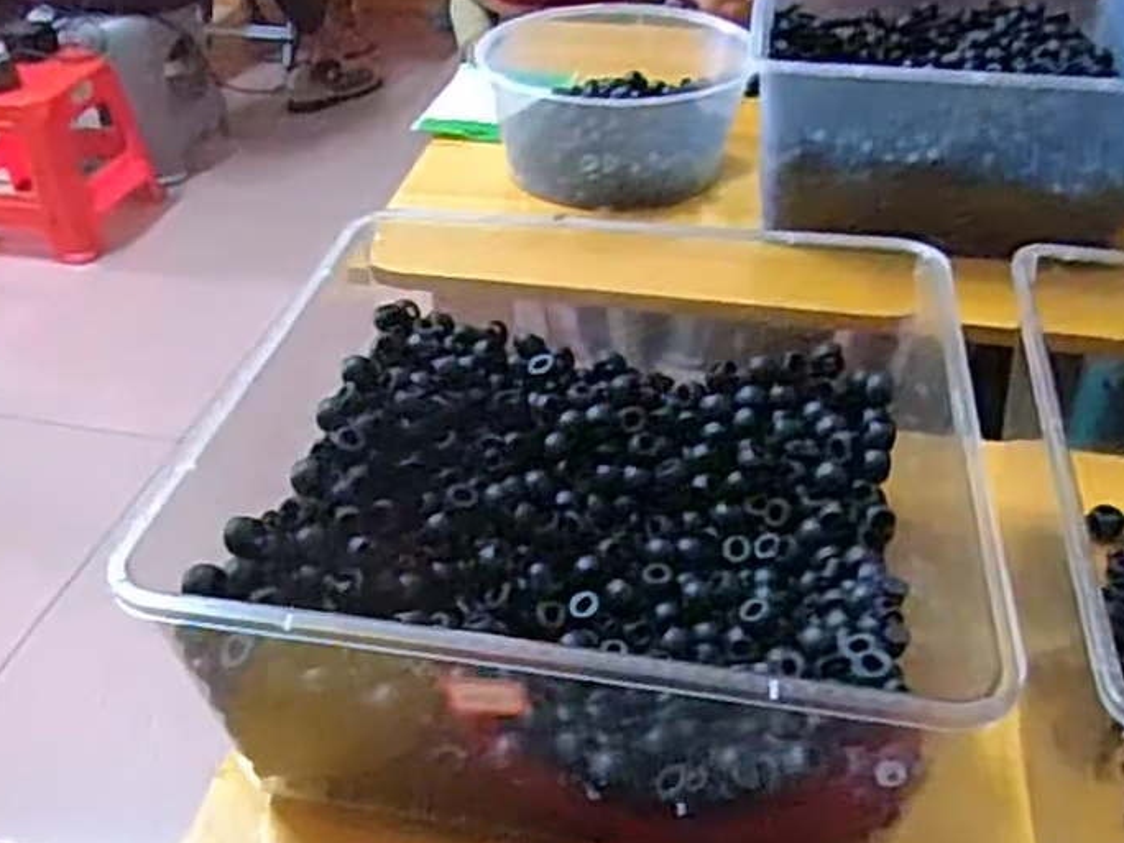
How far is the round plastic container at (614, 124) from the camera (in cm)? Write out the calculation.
Endpoints: (472, 58), (752, 58)
Actual size ≈ 23.6 cm
Size in the image = 752 - 472 = 280 px
Focal length ≈ 1110 px
Depth = focal length · actual size / size in the image = 1110 · 23.6 / 280 = 93.6 cm
